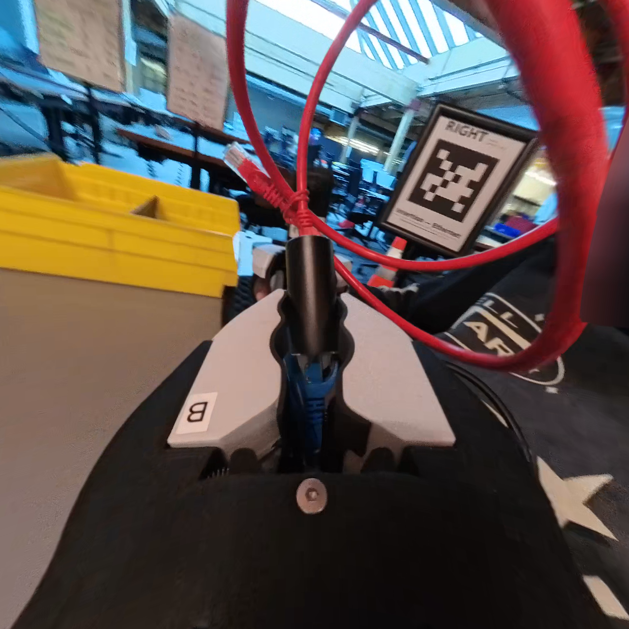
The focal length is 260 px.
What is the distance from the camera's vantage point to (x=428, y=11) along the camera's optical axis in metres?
4.104

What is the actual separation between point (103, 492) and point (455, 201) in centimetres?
79.1

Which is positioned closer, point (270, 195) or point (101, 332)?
point (270, 195)

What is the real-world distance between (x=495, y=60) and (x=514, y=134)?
556.1 centimetres

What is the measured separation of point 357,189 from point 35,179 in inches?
148.27

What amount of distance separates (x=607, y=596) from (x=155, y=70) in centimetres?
713.6

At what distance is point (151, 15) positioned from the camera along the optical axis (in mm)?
4574

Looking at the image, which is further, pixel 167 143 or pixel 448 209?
pixel 167 143

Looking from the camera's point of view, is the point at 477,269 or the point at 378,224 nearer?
the point at 477,269

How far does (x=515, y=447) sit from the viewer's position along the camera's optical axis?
0.200 ft

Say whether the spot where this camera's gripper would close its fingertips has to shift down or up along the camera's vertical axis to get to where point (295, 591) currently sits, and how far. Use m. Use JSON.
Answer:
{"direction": "down", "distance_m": 0.051}

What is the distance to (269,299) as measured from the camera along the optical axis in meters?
0.118

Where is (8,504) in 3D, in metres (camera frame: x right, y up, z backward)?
(-0.178, -0.111, -0.153)

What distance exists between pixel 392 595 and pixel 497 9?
3.79 inches

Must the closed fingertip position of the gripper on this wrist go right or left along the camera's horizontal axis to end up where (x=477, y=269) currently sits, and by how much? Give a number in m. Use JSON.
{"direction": "right", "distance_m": 0.234}

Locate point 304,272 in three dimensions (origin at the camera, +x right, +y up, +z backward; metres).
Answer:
(-0.004, 0.018, -0.117)

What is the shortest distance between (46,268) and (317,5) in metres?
6.203

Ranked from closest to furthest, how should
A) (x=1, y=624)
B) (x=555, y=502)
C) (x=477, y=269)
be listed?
(x=1, y=624) < (x=555, y=502) < (x=477, y=269)

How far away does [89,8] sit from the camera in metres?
0.948

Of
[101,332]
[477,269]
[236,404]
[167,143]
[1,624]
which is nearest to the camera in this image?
[236,404]

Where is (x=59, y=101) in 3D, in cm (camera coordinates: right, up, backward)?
(-257.6, 214.9, -266.6)

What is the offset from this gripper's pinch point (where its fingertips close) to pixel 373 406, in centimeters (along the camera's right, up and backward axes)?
(1.6, -3.4, 7.3)

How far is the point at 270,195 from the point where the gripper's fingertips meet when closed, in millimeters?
54

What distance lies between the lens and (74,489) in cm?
16.8

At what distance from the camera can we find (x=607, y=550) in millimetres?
144

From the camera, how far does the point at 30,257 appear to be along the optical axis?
0.314m

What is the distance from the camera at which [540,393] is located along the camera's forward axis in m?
0.206
